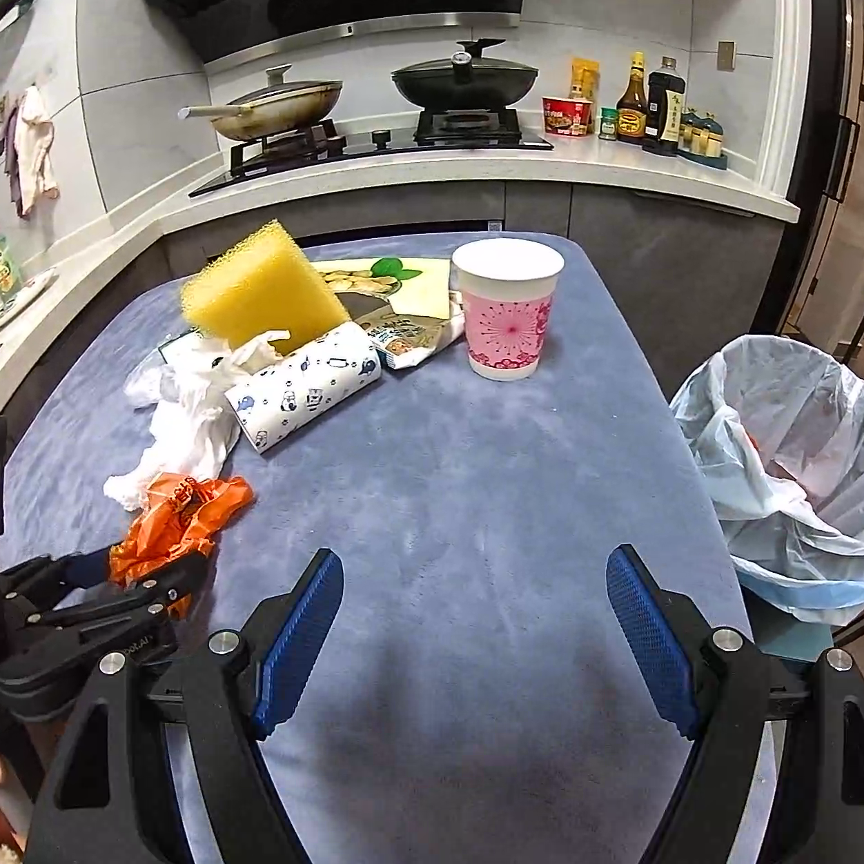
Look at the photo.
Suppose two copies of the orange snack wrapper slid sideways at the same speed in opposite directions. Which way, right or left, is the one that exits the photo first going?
Left
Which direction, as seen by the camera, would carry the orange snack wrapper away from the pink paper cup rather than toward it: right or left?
Left
